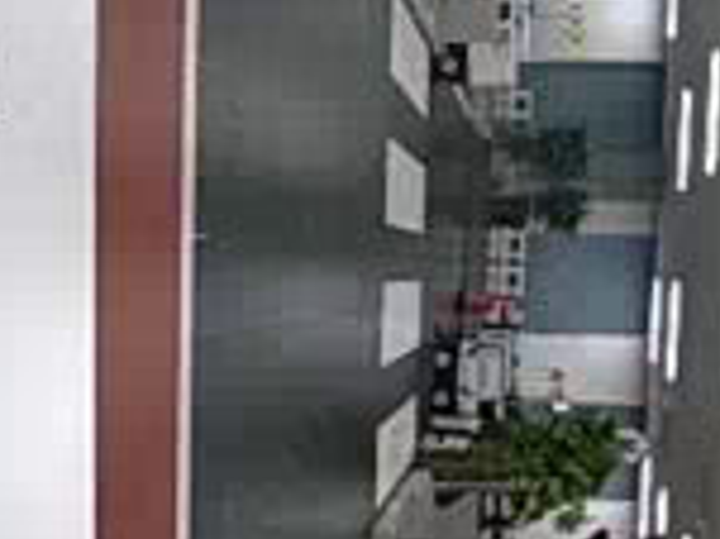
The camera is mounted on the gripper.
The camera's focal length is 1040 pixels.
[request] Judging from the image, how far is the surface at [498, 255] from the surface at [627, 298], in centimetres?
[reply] About 174 centimetres.
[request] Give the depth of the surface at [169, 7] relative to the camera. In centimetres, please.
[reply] It's 307 centimetres away.
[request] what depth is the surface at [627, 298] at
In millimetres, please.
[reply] 13139 millimetres, roughly.
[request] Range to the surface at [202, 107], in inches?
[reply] That's 132 inches.
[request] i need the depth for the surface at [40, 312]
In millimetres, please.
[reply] About 518 millimetres from the camera.
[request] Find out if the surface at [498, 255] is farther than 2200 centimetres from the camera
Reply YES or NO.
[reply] NO.
